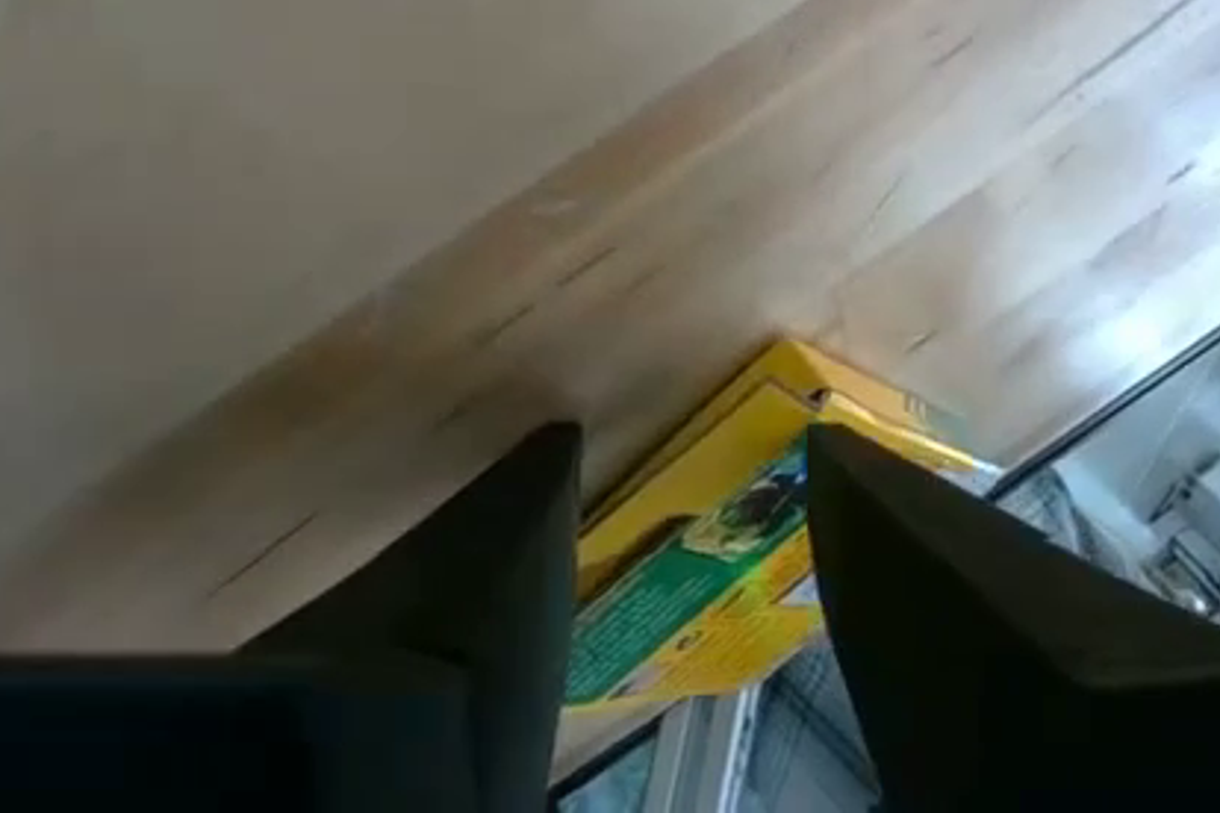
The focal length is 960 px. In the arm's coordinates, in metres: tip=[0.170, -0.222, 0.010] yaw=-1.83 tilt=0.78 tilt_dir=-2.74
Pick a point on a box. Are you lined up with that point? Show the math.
Box: pixel (717, 555)
Spot straight below the gripper: (643, 391)
Gap right in the image ≈ 0.006 m
Gap up in the image ≈ -0.036 m
Image right, in the arm's axes = (cos(yaw), sin(yaw)) = (cos(-1.83), sin(-1.83)) = (-0.256, -0.967)
Image up, in the arm's axes = (-sin(yaw), cos(yaw)) = (0.967, -0.256)
Move = gap right × image right + gap up × image up = 0.006 × (-0.256, -0.967) + (-0.036) × (0.967, -0.256) = (-0.036, 0.003) m
New position = tip + move = (0.170, -0.222) + (-0.036, 0.003) = (0.134, -0.219) m
Length of the move = √((-0.036)² + 0.003²) = 0.036 m
Lined up (within 0.02 m)? 0.036 ≥ 0.02, so no
